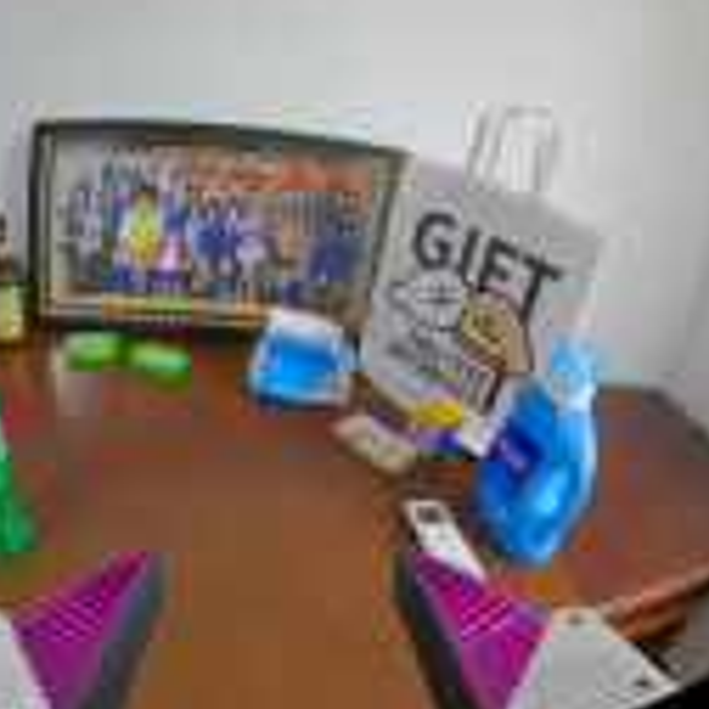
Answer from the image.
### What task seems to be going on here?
Getting ready to pick up tabletop items

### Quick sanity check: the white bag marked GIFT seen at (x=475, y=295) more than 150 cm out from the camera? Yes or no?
no

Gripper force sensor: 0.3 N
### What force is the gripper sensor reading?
The gripper force sensor reads 0.3 N.

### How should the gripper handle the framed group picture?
Gently, by the frame's edges

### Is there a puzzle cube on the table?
Yes, there is.

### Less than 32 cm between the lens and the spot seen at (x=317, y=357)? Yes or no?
no

